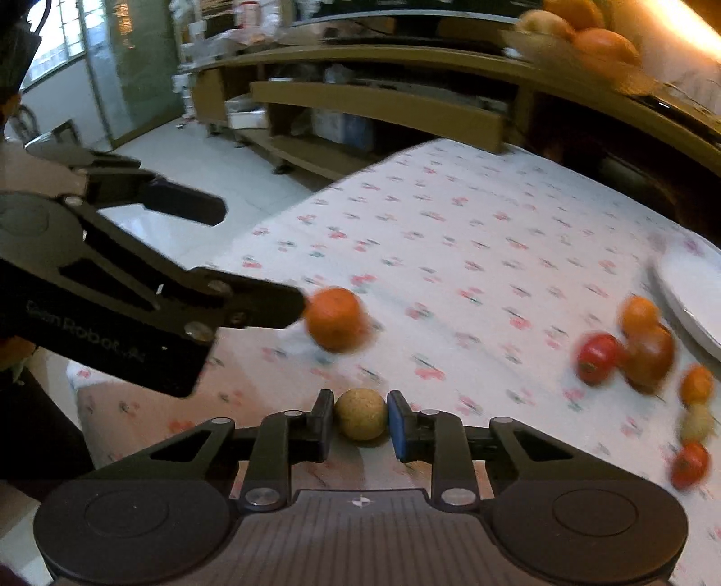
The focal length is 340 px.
I'm wondering how far the surface at <217, 53> is from the surface at <543, 208>. Answer: Best guess: 128.7 centimeters.
What depth does the camera see the surface at <647, 338> at? Answer: Estimated at 15.2 centimeters.
The small tan round fruit located at <361, 413> is how far from the camera? Answer: Roughly 13.2 centimeters from the viewpoint.
What depth would a depth sensor at the camera report for the surface at <374, 462>? Answer: About 15.4 centimeters.
Going by depth from the camera, is the surface at <601, 401> the nearer one relative to the surface at <379, 217>? (yes/no) Answer: yes
The small tan round fruit located at <361, 413> from the surface at <647, 338>, distance? Answer: roughly 18.1 centimeters
What's the depth to the surface at <543, 208>? Answer: The surface at <543, 208> sits about 30.0 centimeters away.
Estimate how far from the lens the surface at <340, 453> is. Answer: It's roughly 15.8 centimeters from the lens.
